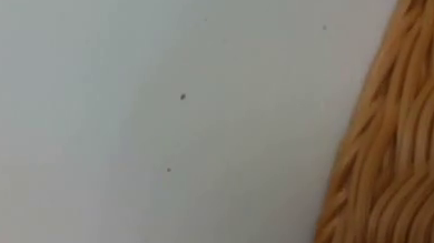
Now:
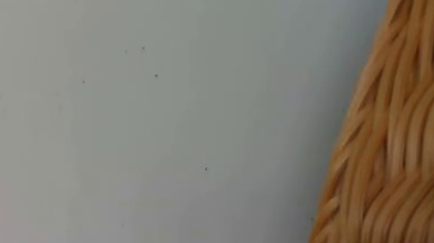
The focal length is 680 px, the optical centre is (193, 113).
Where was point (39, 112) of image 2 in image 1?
[270, 63]
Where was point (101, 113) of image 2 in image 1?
[339, 71]
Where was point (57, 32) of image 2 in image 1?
out of view
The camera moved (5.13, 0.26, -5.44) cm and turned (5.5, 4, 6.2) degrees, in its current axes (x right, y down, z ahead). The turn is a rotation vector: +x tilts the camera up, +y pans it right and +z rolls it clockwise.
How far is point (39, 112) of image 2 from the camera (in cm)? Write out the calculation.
Same point in image 1: (270, 63)
Lens distortion: small
Without the rotation = (270, 63) rotated by (-5.5, -4, -6.2) degrees = (220, 123)
Shift in x = 220 - 39 = 181 px
Pixels from centre = 220 - 193 = 27 px
Depth = (focal length * move right - pixels from centre * move ahead) / shift = (680 * 5.13 - 27 * (-5.44)) / 181 = (3488.4 - (-146.88)) / 181 = 3635.28 / 181 = 20.1 cm
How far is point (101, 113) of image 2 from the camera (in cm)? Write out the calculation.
Same point in image 1: (339, 71)
Lens distortion: small
Without the rotation = (339, 71) rotated by (-5.5, -4, -6.2) degrees = (288, 124)
Shift in x = 288 - 101 = 187 px
Pixels from centre = 288 - 193 = 95 px
Depth = (focal length * move right - pixels from centre * move ahead) / shift = (680 * 5.13 - 95 * (-5.44)) / 187 = (3488.4 - (-516.8)) / 187 = 4005.2 / 187 = 21.4 cm
